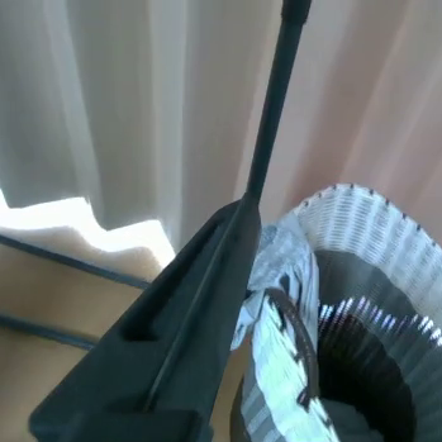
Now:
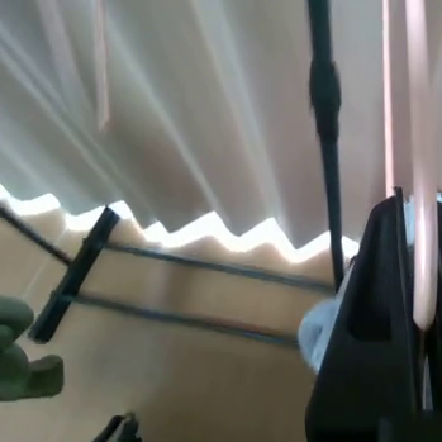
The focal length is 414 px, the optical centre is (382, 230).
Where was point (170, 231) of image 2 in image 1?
[12, 205]
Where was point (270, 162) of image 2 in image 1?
[179, 135]
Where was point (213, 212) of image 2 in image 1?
[82, 197]
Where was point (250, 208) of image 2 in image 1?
[134, 197]
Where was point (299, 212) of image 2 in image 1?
[195, 213]
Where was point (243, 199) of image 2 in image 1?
[130, 182]
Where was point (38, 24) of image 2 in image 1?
out of view
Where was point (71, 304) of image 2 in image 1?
out of view
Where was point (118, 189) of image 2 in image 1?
out of view
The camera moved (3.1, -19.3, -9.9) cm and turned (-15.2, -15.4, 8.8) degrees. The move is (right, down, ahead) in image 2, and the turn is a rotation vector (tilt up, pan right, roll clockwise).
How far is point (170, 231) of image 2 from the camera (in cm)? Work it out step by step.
Same point in image 1: (12, 205)
Lens distortion: too large to triangulate
Estimated depth ≈ 109.2 cm
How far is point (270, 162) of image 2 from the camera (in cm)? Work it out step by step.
Same point in image 1: (179, 135)
Lens distortion: small
With the camera's turn undone = (179, 135) rotated by (15.2, 15.4, -8.8) degrees = (272, 50)
Disparity in y = 50 − 162 = -112 px
Pixels from centre = 50 − 230 = -180 px
Depth = (focal length × move down − pixels from centre × move ahead) ÷ disparity = (414 × (-19.3) − (-180) × (-9.9)) ÷ (-112) = (-7990.2 − 1782) ÷ (-112) = -9772.2 ÷ (-112) = 87.3 cm
